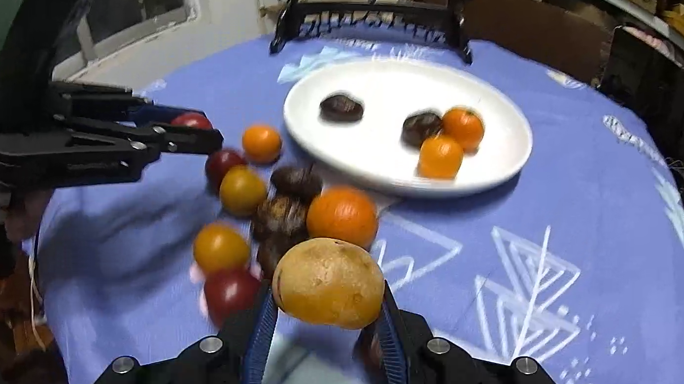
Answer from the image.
Operator: Which side of the frame, right or left, would you cut away to lose the larger orange located at 342,212 while keeping the dark red apple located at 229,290?
Robot: right
Operator: Which way should the wrist shift in the image, right or left, to go from hovering above the dark red apple to hovering above the larger orange located at 342,212?
Robot: right
Operator: If the yellow fruit located at 219,246 were pushed sideways until it fit snugly against the yellow-brown round fruit located at 325,281, which way would it travel in the photo, right or left?
Robot: right
Operator: To drag the yellow fruit located at 219,246 toward the middle of the image, which side of it do you hold, right or left?
Robot: right
